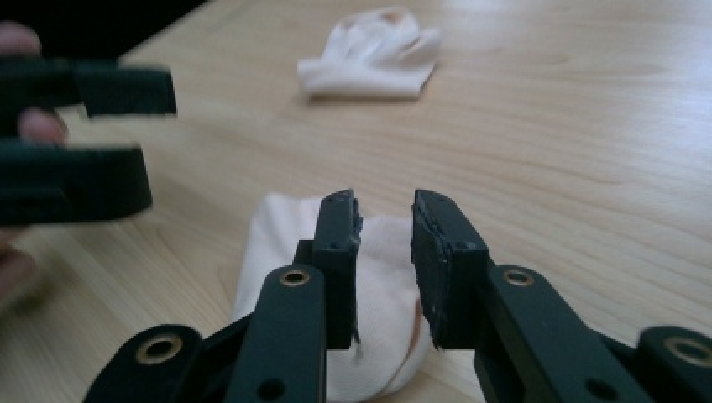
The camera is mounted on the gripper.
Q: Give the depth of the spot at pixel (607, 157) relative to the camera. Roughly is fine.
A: The camera is 175 mm from the spot at pixel (607, 157).
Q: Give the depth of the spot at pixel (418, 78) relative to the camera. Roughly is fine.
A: The camera is 239 mm from the spot at pixel (418, 78).
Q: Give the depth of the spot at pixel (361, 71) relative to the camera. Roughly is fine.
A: The camera is 238 mm from the spot at pixel (361, 71).
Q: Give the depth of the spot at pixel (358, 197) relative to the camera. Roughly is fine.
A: The camera is 194 mm from the spot at pixel (358, 197).
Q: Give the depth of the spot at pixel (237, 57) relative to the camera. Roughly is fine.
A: The camera is 336 mm from the spot at pixel (237, 57).
